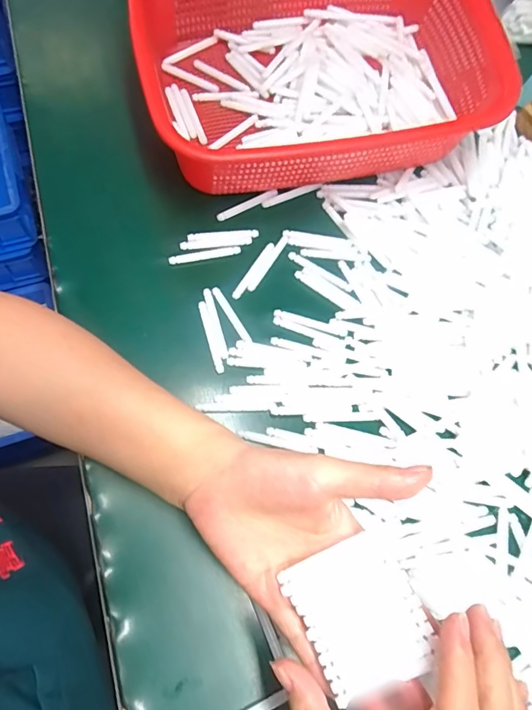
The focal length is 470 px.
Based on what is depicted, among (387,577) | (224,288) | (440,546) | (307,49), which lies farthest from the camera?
(307,49)

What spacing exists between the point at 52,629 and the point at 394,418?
0.846 ft

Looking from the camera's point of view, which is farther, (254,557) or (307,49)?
(307,49)

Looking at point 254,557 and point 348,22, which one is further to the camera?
point 348,22

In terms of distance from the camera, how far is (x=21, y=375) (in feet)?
0.909

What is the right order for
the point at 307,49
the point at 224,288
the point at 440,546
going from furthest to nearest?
1. the point at 307,49
2. the point at 224,288
3. the point at 440,546

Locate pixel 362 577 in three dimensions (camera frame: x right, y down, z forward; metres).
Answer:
(0.050, 0.117, 0.251)

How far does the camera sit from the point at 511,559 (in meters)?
0.333

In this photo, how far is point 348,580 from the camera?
252mm

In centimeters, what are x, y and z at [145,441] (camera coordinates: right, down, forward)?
(-7.2, 5.2, 27.3)

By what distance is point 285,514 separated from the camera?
0.252 m

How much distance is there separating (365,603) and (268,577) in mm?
52

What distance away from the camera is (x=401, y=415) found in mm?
358

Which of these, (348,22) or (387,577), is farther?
(348,22)

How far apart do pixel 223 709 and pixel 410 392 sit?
242 mm

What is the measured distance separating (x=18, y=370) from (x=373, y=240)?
0.294 meters

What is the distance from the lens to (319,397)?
35.4 centimetres

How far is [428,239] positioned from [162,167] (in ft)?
0.951

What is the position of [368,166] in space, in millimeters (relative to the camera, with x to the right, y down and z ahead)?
(85, -159, 411)

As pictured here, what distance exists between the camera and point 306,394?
1.160 ft

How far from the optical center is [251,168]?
365 mm

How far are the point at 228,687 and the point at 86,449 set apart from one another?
0.169 meters

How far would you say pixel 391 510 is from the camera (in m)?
0.332
